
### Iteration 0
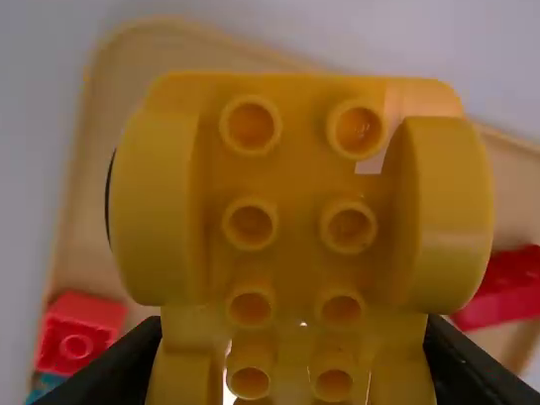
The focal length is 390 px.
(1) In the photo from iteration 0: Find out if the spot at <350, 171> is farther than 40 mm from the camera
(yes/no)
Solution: Yes

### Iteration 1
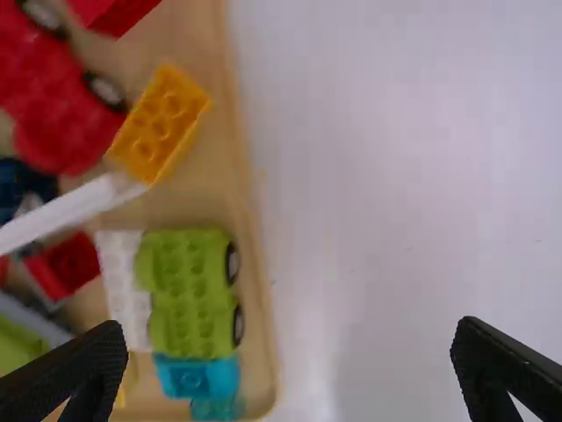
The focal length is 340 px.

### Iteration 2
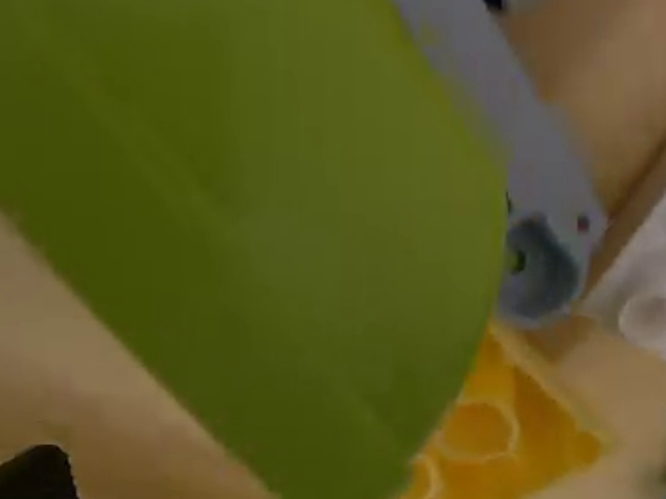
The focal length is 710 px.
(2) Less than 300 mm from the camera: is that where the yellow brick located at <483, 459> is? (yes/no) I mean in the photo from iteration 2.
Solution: Yes

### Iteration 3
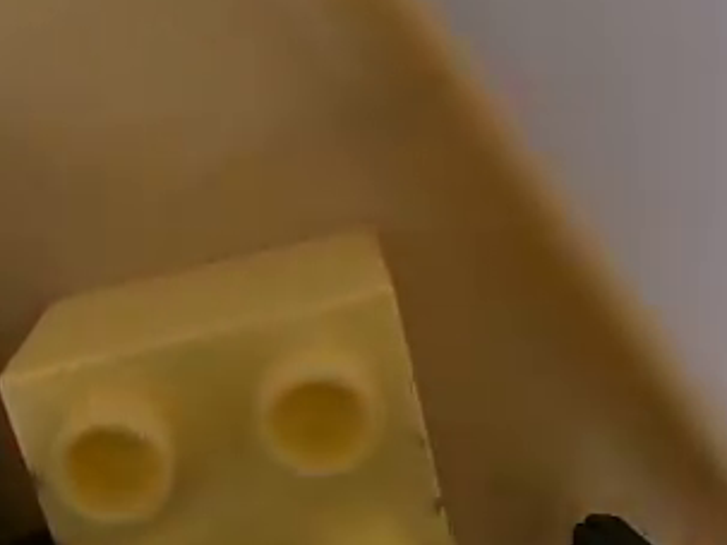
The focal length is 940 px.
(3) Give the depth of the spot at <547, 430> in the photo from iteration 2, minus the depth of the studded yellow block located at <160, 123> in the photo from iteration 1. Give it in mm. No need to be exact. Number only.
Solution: -72
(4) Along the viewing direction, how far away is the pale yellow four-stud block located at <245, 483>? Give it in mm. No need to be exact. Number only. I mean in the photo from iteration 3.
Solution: 76
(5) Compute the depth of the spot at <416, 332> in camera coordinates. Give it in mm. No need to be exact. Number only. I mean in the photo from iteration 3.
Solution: 95
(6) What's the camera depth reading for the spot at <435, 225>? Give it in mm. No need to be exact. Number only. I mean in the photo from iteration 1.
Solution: 218
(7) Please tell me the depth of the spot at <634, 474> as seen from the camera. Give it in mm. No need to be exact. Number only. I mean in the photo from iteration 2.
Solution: 138
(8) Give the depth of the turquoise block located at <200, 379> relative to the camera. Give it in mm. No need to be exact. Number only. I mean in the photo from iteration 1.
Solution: 241
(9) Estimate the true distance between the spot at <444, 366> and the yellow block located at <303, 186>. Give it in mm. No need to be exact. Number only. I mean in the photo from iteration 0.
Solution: 44
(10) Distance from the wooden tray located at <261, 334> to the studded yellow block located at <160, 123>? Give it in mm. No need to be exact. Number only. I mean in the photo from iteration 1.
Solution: 161
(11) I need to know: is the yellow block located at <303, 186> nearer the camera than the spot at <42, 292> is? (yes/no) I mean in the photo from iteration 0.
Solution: Yes
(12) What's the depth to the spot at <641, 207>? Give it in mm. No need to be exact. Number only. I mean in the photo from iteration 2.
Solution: 102
